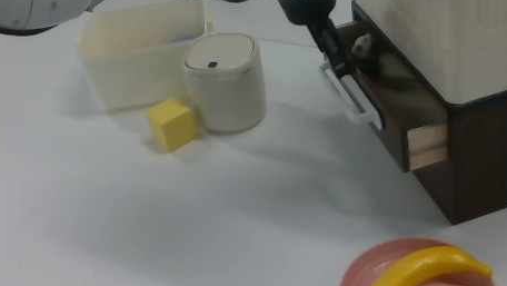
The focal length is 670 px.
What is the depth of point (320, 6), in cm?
89.3
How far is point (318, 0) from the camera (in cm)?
88.7
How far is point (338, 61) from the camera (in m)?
0.954
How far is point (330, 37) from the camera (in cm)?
91.5
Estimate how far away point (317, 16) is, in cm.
89.8
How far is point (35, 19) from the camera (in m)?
0.604
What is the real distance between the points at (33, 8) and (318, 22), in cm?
40.7
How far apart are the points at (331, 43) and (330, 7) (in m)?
0.049
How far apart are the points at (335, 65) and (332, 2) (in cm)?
9.2
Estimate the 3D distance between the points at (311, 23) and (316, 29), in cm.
1.3
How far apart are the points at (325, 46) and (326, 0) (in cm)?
8.9
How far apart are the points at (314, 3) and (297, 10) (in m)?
0.024
